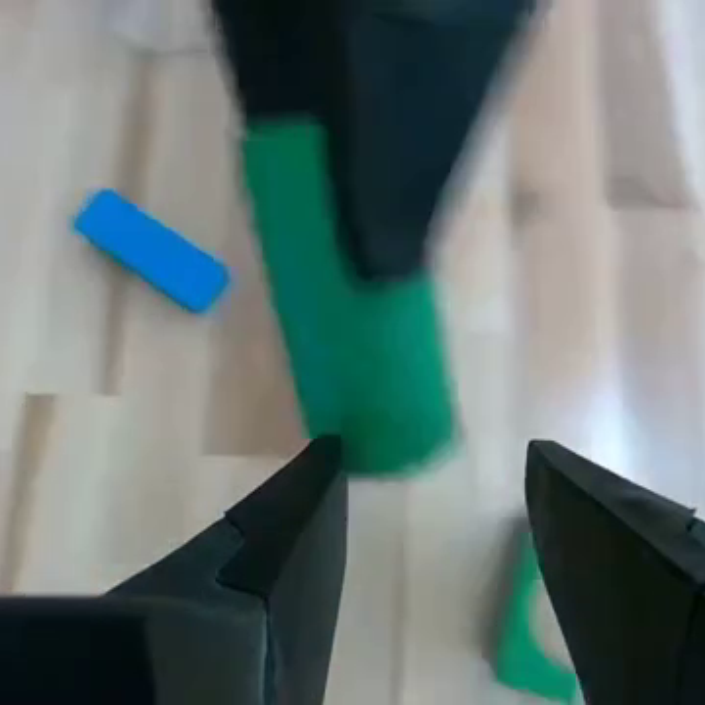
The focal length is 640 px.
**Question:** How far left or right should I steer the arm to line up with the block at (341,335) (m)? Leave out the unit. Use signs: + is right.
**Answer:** -0.018

